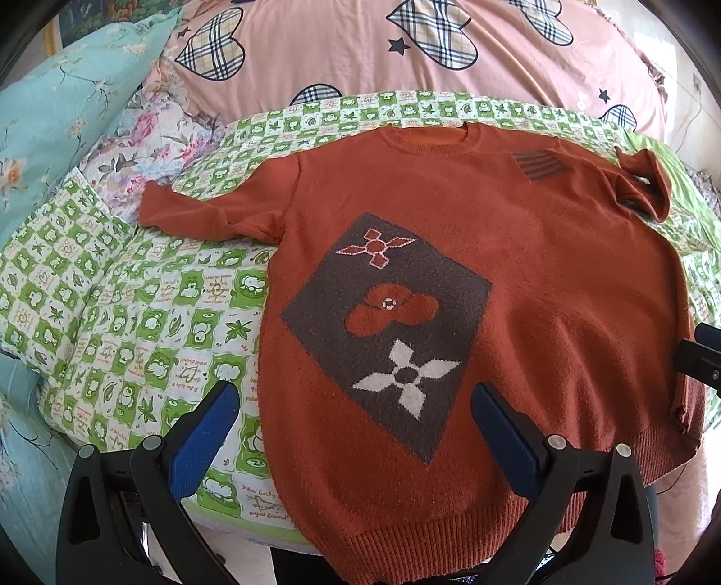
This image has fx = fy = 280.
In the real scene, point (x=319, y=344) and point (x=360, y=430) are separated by 7 cm, point to point.
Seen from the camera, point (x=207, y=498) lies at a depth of 15 cm.
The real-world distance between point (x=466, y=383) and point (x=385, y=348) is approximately 6 cm.
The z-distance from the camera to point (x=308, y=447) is 16 cm.
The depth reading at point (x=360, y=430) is 16 cm.
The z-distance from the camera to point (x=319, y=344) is 20 cm.
